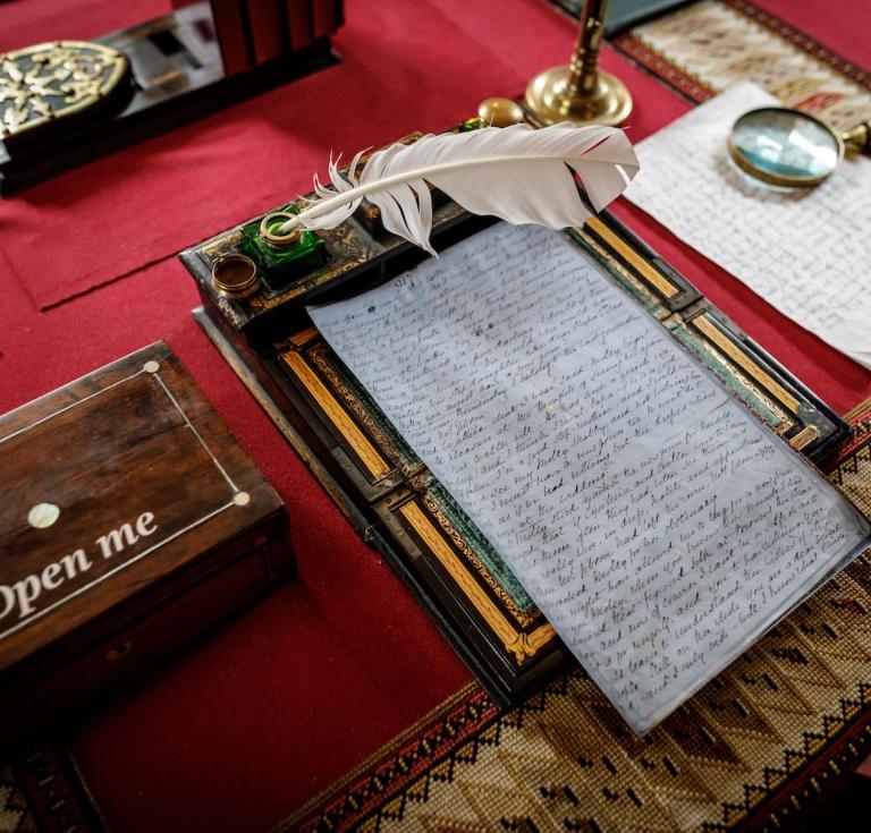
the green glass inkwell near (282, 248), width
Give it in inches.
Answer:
1.8 in
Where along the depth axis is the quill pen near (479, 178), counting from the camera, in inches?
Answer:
27.5 in
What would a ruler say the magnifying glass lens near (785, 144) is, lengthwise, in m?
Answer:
0.079 m
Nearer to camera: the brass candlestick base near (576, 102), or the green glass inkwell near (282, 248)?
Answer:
the green glass inkwell
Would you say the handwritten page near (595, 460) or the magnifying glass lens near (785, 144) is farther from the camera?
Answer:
the magnifying glass lens
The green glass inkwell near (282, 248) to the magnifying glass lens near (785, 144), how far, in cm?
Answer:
39.3 cm
